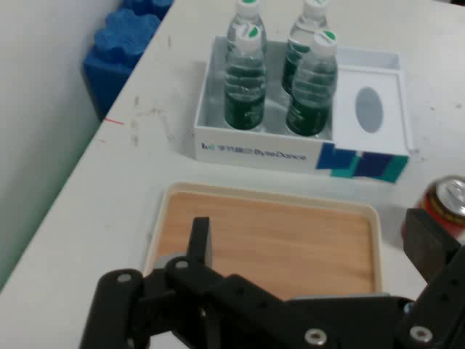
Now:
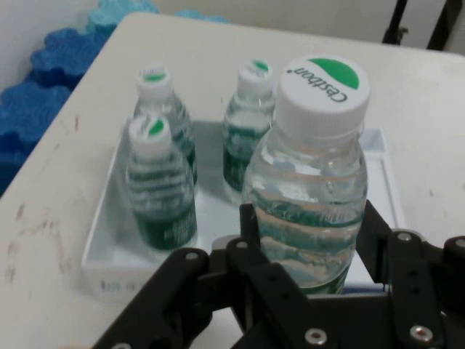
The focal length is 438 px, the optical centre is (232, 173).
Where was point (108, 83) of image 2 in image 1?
[191, 13]
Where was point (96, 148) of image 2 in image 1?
[185, 61]
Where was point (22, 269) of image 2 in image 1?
[142, 137]
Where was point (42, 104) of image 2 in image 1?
[139, 27]
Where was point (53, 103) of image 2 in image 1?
[147, 27]
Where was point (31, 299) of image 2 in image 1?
[150, 156]
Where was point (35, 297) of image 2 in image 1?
[153, 155]
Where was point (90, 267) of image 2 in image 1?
[199, 129]
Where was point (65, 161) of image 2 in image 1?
[164, 69]
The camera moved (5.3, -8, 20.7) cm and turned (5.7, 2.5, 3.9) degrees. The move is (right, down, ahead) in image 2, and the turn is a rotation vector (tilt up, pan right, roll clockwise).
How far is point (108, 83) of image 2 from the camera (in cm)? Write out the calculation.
Same point in image 1: (191, 13)
Lens distortion: small
Corrected for the turn = (191, 13) rotated by (-5.7, -2.5, -3.9) degrees = (164, 64)
Disparity in x = 164 - 108 = 56 px
Pixels from centre = 164 - 232 = -68 px
Depth = (focal length × move right - pixels from centre × move ahead) / disparity = (438 × 5.3 - (-68) × 20.7) / 56 = (2321.4 - (-1407.6)) / 56 = 3729 / 56 = 66.6 cm
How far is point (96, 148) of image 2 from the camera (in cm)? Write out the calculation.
Same point in image 1: (185, 61)
Lens distortion: small
Corrected for the turn = (185, 61) rotated by (-5.7, -2.5, -3.9) degrees = (161, 110)
Disparity in x = 161 - 96 = 65 px
Pixels from centre = 161 - 232 = -71 px
Depth = (focal length × move right - pixels from centre × move ahead) / disparity = (438 × 5.3 - (-71) × 20.7) / 65 = (2321.4 - (-1469.7)) / 65 = 3791.1 / 65 = 58.3 cm
